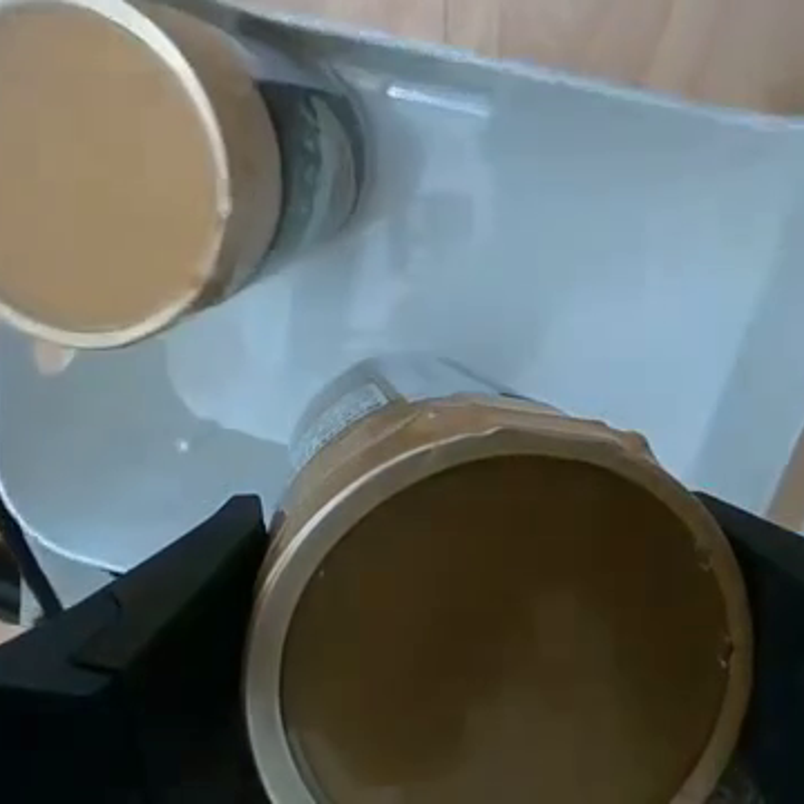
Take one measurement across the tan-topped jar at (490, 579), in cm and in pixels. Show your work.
True size ≈ 5.4 cm
Endpoints: (257, 579), (742, 579)
Size in the image = 742 - 257 = 485 px
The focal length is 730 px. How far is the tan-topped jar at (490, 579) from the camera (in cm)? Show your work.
Distance from the camera = focal length · true size / size in the image = 730 · 5.4 / 485 = 8.1 cm
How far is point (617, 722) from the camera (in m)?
0.082
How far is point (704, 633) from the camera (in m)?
0.081
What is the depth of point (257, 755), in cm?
7.7
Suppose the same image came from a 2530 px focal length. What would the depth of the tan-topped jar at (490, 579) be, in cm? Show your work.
Distance from the camera = focal length · true size / size in the image = 2530 · 5.4 / 485 = 28.2 cm
